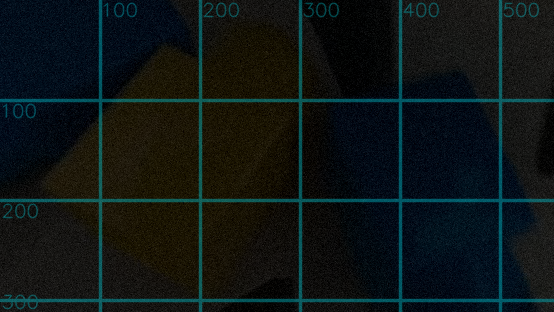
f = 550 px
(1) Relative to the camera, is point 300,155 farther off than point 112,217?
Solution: Yes.
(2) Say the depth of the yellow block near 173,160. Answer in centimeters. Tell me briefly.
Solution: The range from the camera to the yellow block near 173,160 is 10.7 centimeters.
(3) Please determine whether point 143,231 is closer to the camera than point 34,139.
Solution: Yes.
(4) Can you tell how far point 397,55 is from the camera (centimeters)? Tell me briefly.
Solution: Point 397,55 is at a depth of 15.4 centimeters.
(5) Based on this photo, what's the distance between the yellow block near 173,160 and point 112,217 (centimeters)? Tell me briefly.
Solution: The distance from the yellow block near 173,160 to point 112,217 is 1.5 centimeters.
